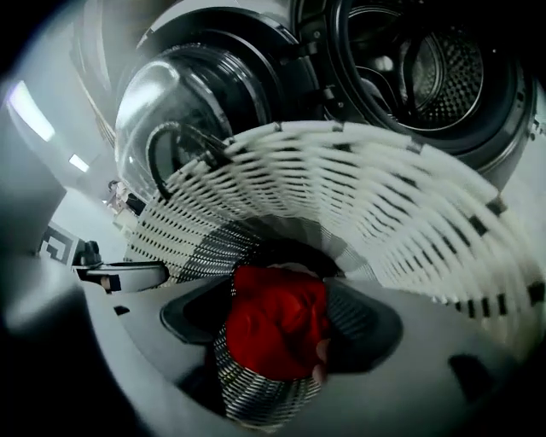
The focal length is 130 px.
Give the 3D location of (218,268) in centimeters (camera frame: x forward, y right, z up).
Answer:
(34.5, -16.8, -15.3)

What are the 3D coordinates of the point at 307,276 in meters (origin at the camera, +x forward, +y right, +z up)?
(0.332, 0.088, -0.168)

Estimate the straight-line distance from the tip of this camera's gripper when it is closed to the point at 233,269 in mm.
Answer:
325

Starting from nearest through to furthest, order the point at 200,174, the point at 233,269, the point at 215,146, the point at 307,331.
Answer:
the point at 215,146
the point at 200,174
the point at 307,331
the point at 233,269

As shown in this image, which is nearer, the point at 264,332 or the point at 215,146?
the point at 215,146

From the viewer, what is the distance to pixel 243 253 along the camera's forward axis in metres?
0.38

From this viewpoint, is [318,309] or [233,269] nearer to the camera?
[318,309]

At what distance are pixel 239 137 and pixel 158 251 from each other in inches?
11.39

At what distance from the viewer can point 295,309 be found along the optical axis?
0.26m

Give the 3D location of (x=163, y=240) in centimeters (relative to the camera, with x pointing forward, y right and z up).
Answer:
(21.5, -23.4, -5.0)

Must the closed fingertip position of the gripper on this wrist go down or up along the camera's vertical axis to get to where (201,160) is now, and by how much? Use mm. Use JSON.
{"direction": "up", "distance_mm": 112}

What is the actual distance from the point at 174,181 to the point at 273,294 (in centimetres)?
31.2

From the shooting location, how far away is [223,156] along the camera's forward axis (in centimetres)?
11.6

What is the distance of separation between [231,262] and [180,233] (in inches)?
7.32

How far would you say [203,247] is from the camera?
0.28 m

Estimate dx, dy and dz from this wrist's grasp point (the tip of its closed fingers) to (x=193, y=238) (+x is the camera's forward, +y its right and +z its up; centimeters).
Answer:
(14.6, -17.5, 0.4)

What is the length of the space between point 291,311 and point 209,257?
246 mm

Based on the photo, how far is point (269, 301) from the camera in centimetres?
27.9

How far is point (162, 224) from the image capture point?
19.7 centimetres

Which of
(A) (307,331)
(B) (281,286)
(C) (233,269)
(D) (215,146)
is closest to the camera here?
(D) (215,146)

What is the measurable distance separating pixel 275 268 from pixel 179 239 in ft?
0.90

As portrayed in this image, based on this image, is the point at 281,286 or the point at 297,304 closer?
the point at 297,304

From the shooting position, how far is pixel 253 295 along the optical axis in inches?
11.92

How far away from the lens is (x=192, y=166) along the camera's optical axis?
0.12 m

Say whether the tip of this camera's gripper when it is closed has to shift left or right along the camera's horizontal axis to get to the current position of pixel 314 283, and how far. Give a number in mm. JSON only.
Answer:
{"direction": "right", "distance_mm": 106}

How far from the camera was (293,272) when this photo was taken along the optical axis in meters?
0.36

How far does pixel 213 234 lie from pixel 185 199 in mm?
119
